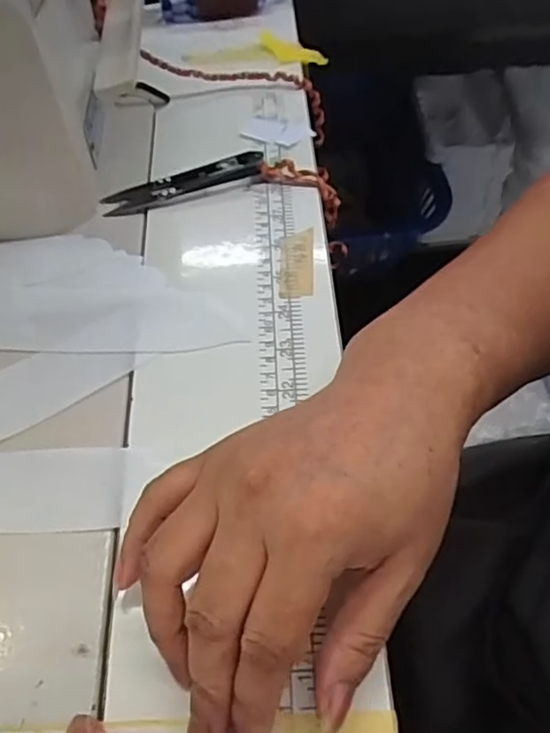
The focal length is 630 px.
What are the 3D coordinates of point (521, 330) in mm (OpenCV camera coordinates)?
(108, -16, 279)

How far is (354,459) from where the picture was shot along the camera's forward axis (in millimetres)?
220

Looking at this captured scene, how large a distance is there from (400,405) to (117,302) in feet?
0.576

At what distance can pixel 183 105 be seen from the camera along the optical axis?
45.8cm

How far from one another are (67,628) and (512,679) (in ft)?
0.813

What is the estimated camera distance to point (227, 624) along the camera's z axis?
0.208m

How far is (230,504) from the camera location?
0.218 metres

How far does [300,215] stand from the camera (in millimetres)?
383

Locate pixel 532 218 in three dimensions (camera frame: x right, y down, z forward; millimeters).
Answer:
(131, -75, 324)

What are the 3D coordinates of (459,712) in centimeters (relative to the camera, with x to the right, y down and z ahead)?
(11.1, 20.9, 38.4)

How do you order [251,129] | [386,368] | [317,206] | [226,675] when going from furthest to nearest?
[251,129]
[317,206]
[386,368]
[226,675]

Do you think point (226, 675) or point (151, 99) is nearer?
point (226, 675)

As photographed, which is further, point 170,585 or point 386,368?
point 386,368

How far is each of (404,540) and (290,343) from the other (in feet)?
0.448

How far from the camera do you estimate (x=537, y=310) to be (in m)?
0.292

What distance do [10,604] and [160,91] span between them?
0.362 metres

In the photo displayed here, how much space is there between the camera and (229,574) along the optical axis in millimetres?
208

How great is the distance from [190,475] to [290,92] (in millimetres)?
325

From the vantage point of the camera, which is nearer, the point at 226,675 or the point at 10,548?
the point at 226,675

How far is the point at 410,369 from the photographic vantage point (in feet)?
0.823

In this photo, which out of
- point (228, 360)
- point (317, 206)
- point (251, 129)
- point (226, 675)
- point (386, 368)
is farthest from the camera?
point (251, 129)

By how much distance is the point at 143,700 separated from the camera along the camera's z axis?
234 millimetres

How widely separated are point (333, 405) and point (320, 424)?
14mm
